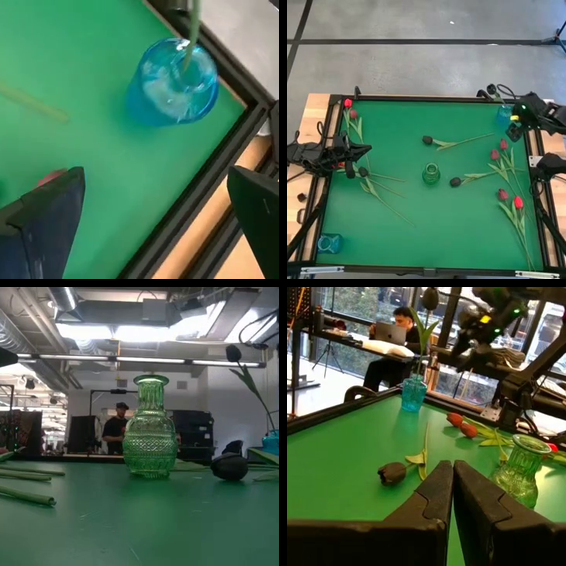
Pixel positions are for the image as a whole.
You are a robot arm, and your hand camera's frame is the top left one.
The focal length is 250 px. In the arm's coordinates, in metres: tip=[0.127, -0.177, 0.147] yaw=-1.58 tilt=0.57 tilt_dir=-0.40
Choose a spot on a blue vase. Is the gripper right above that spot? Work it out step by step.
Blue vase: at (173, 82)
Spot straight below the gripper: (104, 180)
Error right in the picture ~ 0.042 m
Error up in the picture ~ 0.077 m
Picture right, in the arm's axes = (cos(yaw), sin(yaw)) = (cos(-1.58), sin(-1.58)) = (-0.009, -1.000)
Picture up, in the arm's axes = (-sin(yaw), cos(yaw)) = (1.000, -0.009)
Move = error right * picture right + error up * picture up = 0.042 * (-0.009, -1.000) + 0.077 * (1.000, -0.009) = (0.077, -0.043) m
Target = tip + move = (0.127, -0.177) + (0.077, -0.043) = (0.204, -0.220) m
Distance to move = sqrt(0.077**2 + (-0.043)**2) = 0.088 m
Lined up (within 0.02 m)? 0.088 >= 0.02, so no
